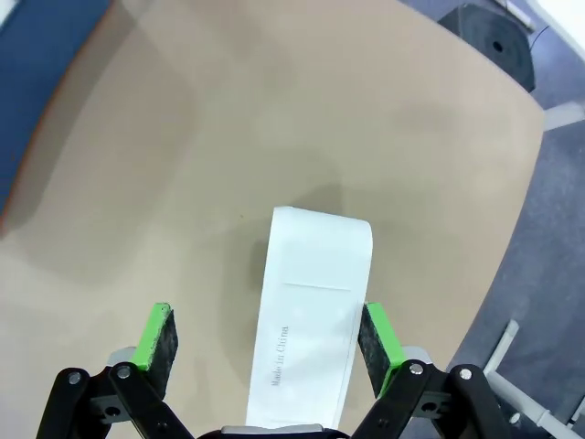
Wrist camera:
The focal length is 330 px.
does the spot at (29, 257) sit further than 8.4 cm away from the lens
Yes.
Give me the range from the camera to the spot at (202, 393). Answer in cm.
Around 20.5 cm.
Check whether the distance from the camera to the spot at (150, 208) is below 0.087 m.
No.
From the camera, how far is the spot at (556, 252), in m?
Around 1.161 m.
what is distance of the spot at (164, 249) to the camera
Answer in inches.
Around 8.1 in.
